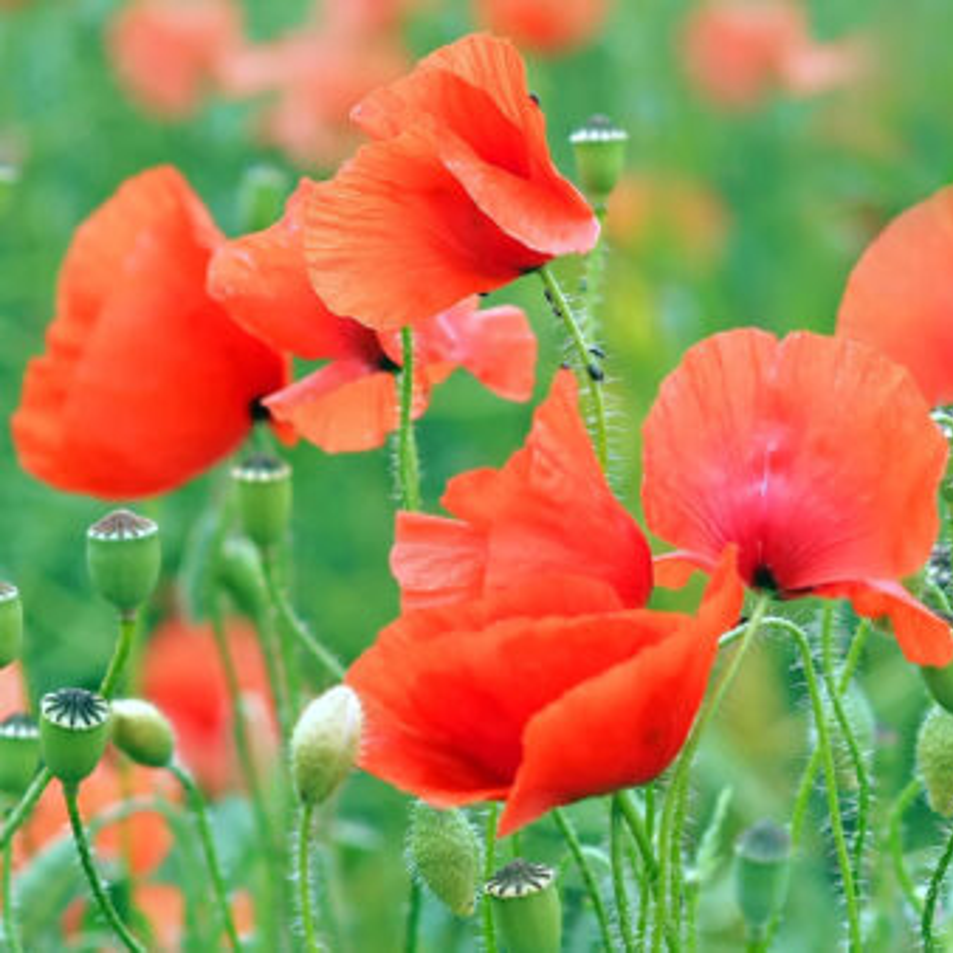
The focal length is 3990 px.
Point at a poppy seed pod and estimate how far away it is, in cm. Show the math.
Location: (325, 742)
Endpoints: (305, 802), (345, 686)
Apparent size = √((345 − 305)² + (802 − 686)²) = 123 px
Real size ≈ 2.0 cm
Distance = focal length × real size / apparent size = 3990 × 2.0 / 123 = 64.9 cm
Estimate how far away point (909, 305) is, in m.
0.786
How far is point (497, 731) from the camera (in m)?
0.658
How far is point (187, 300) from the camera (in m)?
0.826
